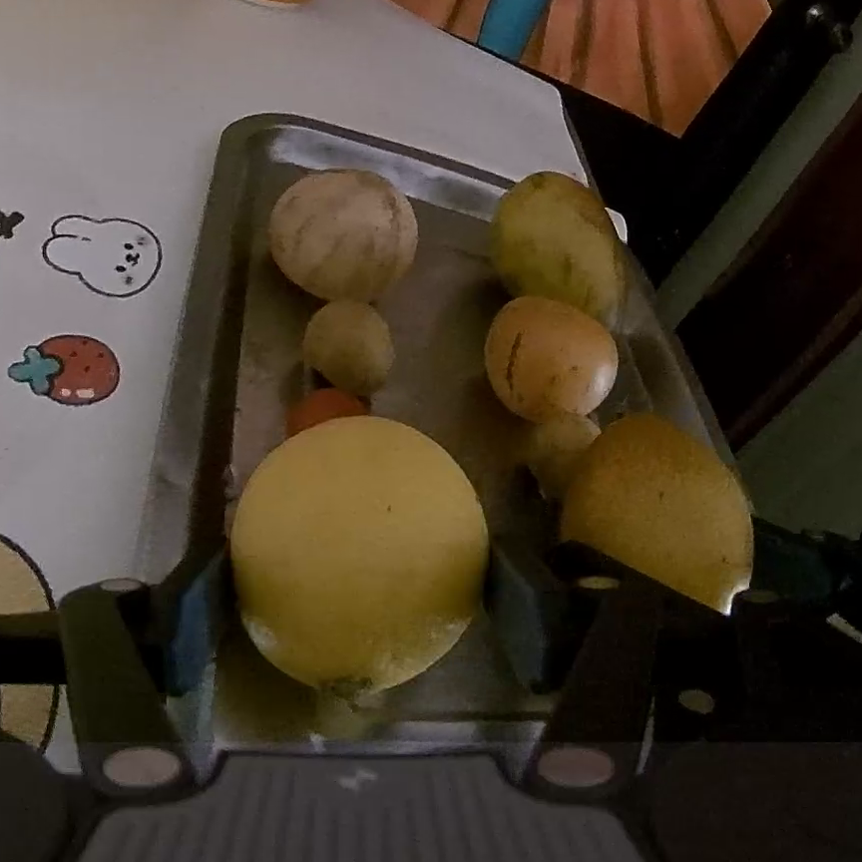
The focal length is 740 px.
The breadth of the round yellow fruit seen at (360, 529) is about 5 cm.
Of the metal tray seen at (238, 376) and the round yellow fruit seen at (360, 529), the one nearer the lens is the round yellow fruit.
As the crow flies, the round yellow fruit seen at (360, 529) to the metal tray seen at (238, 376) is 10 cm.
